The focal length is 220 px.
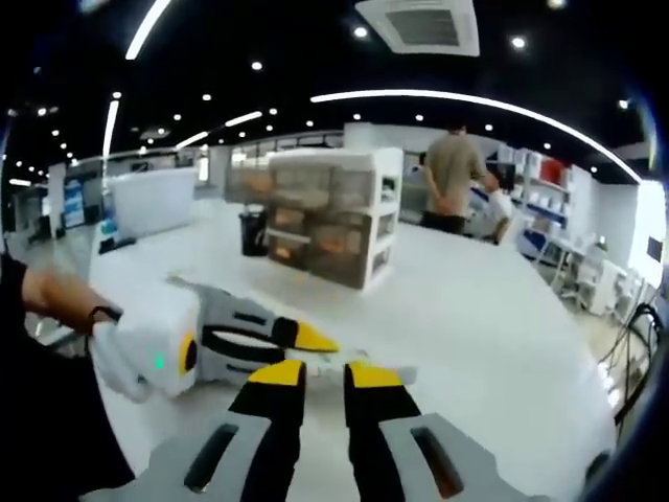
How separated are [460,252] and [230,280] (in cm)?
68.0

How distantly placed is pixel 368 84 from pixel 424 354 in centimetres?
392.9

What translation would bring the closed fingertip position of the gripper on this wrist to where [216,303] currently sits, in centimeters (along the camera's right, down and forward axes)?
(-9.9, -2.1, 2.7)

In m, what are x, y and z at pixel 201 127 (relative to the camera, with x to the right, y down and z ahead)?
(-3.222, -3.330, 4.170)

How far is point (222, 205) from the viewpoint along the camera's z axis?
1339 mm

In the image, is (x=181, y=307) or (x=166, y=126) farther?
(x=166, y=126)

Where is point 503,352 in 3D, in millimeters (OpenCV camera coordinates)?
(243, 131, 217)

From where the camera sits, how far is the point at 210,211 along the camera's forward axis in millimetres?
1094

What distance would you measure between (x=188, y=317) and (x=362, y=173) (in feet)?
0.953

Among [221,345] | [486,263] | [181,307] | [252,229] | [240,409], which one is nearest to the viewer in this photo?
[240,409]

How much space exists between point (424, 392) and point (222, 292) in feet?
0.698

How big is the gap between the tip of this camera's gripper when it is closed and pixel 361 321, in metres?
0.177

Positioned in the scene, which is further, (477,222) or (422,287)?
(477,222)

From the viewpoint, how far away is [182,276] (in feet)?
1.217

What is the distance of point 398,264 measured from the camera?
0.513 m

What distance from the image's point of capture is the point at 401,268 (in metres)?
0.493

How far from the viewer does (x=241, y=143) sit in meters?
5.116

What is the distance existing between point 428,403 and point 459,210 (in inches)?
67.99

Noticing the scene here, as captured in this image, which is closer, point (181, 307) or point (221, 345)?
point (181, 307)

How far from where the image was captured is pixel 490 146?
133.35 inches

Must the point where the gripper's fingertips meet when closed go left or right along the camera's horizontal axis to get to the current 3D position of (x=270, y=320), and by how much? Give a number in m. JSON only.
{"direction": "left", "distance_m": 0.059}

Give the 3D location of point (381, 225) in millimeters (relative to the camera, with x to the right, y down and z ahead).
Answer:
(90, -59, 377)

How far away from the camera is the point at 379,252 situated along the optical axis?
15.98 inches

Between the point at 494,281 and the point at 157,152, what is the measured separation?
701.7 centimetres

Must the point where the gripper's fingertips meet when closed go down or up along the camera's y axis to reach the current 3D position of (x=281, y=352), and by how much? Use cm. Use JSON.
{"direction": "down", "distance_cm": 3.3}

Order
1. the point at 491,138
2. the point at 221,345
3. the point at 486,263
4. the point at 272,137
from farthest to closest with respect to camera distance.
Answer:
the point at 272,137
the point at 491,138
the point at 486,263
the point at 221,345

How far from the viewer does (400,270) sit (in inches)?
18.80
